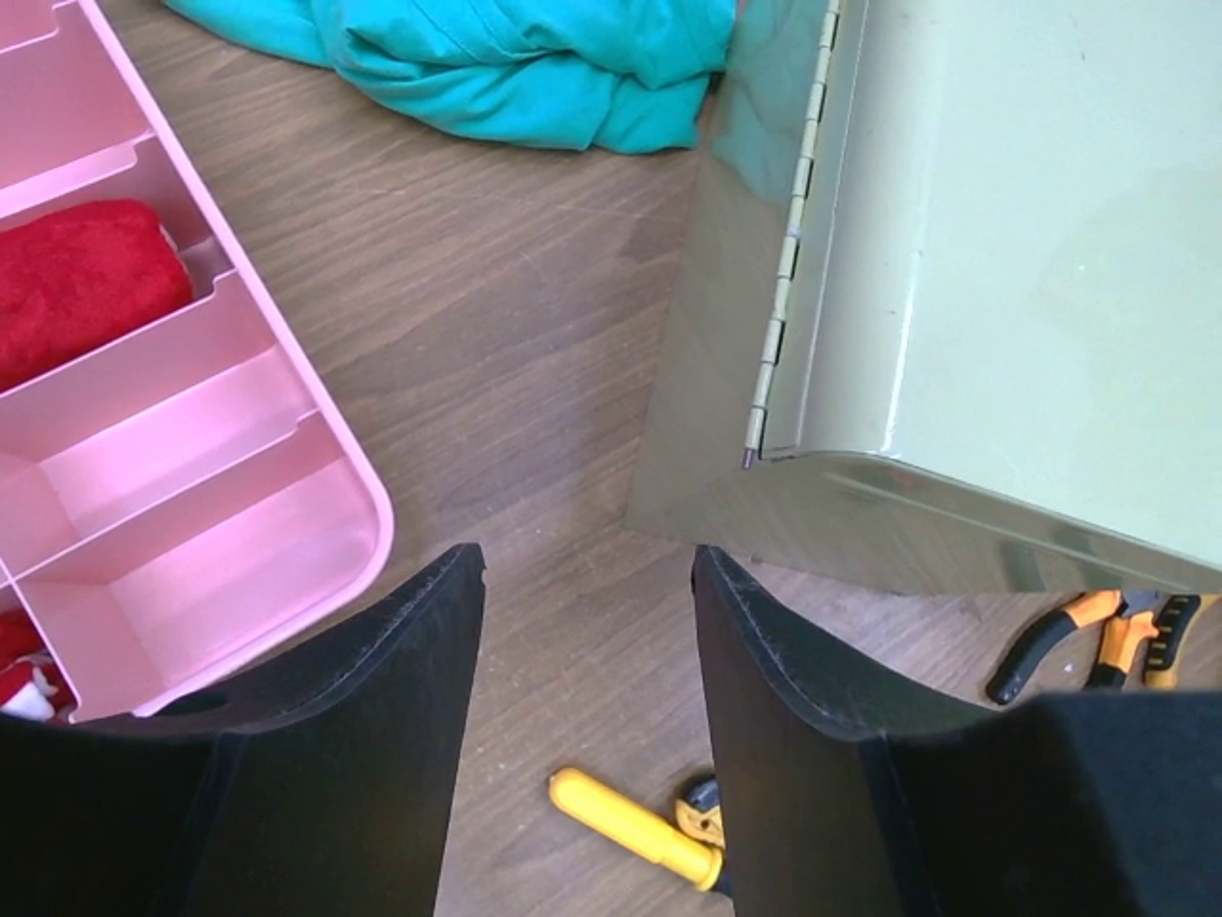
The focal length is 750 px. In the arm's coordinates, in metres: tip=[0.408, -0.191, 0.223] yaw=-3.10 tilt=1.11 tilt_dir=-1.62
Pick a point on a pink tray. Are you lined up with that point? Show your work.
Pink tray: at (191, 554)
Going straight down, the gripper lands at: (519, 606)
Gap right in the picture ≈ -0.140 m
Gap up in the picture ≈ 0.019 m
Picture right, in the arm's axes = (cos(yaw), sin(yaw)) = (cos(-3.10), sin(-3.10)) = (-0.999, -0.042)
Picture up, in the arm's axes = (-sin(yaw), cos(yaw)) = (0.042, -0.999)
Move = gap right × picture right + gap up × picture up = -0.140 × (-0.999, -0.042) + 0.019 × (0.042, -0.999) = (0.141, -0.013) m
New position = tip + move = (0.408, -0.191) + (0.141, -0.013) = (0.549, -0.204) m
Distance to move = √(0.141² + (-0.013)²) = 0.142 m
Lined up (within 0.02 m)? 0.142 ≥ 0.02, so no
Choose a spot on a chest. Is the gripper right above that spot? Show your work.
Chest: at (993, 268)
Going straight down, the gripper lands at: (519, 606)
Gap right in the picture ≈ 0.100 m
Gap up in the picture ≈ 0.073 m
Picture right, in the arm's axes = (cos(yaw), sin(yaw)) = (cos(-3.10), sin(-3.10)) = (-0.999, -0.042)
Picture up, in the arm's axes = (-sin(yaw), cos(yaw)) = (0.042, -0.999)
Move = gap right × picture right + gap up × picture up = 0.100 × (-0.999, -0.042) + 0.073 × (0.042, -0.999) = (-0.097, -0.077) m
New position = tip + move = (0.408, -0.191) + (-0.097, -0.077) = (0.311, -0.268) m
Distance to move = √((-0.097)² + (-0.077)²) = 0.124 m
Lined up (within 0.02 m)? 0.124 ≥ 0.02, so no
